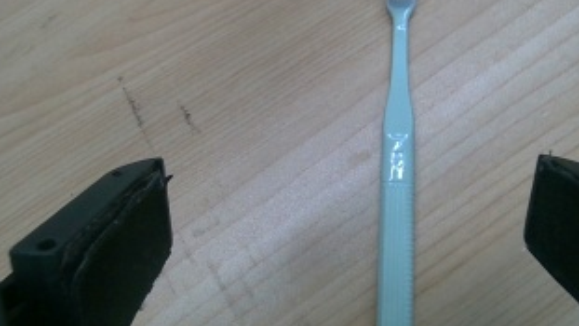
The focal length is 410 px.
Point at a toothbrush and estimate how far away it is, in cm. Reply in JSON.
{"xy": [395, 207], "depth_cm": 15.3}
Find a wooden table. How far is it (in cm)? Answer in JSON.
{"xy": [237, 47], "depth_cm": 18.7}
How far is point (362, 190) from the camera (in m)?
0.161
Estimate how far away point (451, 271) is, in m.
0.148
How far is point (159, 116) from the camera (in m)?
0.185
